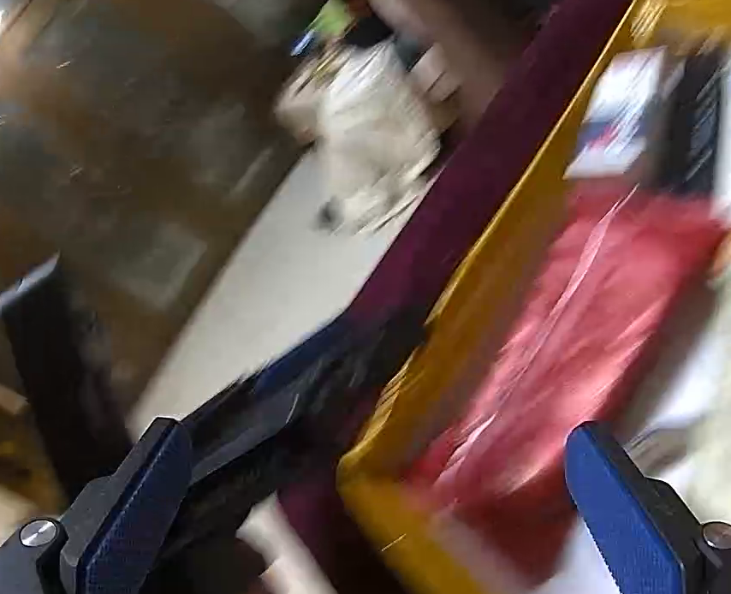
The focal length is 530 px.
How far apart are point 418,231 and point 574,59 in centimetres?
17.5

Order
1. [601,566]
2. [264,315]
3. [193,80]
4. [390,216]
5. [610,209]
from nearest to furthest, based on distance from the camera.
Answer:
1. [601,566]
2. [610,209]
3. [390,216]
4. [264,315]
5. [193,80]

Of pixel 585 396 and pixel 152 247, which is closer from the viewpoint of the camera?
pixel 585 396

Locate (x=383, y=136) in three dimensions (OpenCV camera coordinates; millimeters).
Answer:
(60, -555, 1763)

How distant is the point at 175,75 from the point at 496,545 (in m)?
3.018

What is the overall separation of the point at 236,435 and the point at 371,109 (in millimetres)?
1712

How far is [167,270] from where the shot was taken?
9.651 ft

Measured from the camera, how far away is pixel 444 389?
0.239 m

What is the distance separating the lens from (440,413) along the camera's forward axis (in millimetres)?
236

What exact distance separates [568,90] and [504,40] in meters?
1.132

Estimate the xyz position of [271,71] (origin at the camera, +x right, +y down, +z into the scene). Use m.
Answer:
(-0.560, -1.328, 2.875)

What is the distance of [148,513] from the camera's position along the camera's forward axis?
0.085 meters

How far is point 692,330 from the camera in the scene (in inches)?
7.24

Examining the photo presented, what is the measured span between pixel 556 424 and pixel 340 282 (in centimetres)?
181.2

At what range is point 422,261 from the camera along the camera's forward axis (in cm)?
34.3

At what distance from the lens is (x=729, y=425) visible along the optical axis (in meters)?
0.154

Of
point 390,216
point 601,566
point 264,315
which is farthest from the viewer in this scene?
point 264,315

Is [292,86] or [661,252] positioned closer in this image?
[661,252]

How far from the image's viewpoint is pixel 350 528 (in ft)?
0.876

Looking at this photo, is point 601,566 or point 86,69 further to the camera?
point 86,69

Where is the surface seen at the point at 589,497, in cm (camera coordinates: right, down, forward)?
(4.6, 4.2, 9.6)

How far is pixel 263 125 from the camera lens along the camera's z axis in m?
2.946

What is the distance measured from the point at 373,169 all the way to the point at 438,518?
176.3 centimetres
